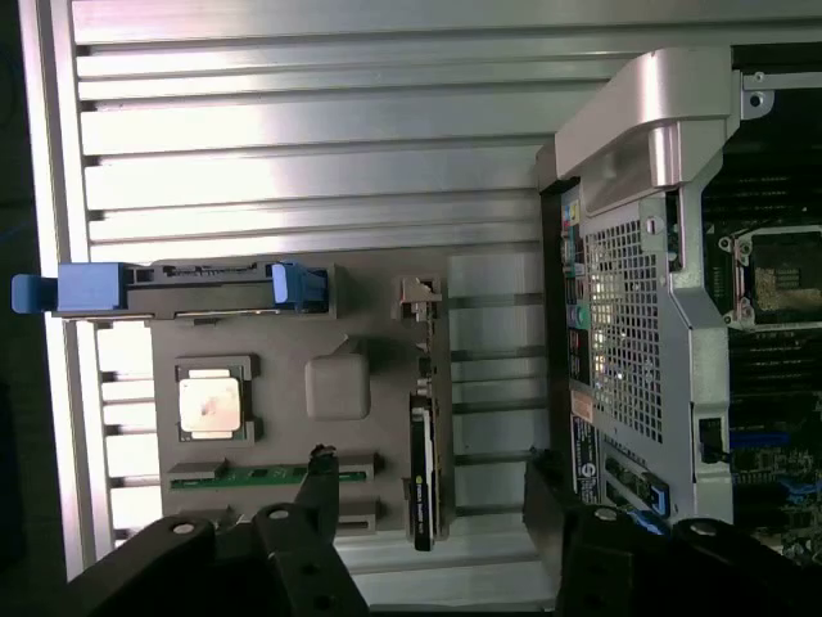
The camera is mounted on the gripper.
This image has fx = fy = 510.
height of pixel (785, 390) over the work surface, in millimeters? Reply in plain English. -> Pixel (785, 390) is 18 millimetres above the work surface.
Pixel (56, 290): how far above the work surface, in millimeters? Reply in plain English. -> Measured up from the work surface, pixel (56, 290) is at 154 millimetres.
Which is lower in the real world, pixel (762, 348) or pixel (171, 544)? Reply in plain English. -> Of pixel (762, 348) and pixel (171, 544), pixel (762, 348) is lower.
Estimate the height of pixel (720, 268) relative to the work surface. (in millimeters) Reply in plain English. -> Pixel (720, 268) is 18 millimetres above the work surface.
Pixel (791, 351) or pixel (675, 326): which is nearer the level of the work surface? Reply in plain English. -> Of pixel (791, 351) and pixel (675, 326), pixel (791, 351) is lower.
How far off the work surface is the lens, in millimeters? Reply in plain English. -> The camera is 379 millimetres above the work surface.
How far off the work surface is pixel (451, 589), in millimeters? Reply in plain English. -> Relative to the work surface, the height of pixel (451, 589) is 0 millimetres.
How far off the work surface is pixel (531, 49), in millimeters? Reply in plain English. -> Pixel (531, 49) is 0 millimetres above the work surface.
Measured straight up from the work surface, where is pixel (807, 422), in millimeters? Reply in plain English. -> Relative to the work surface, the height of pixel (807, 422) is 17 millimetres.
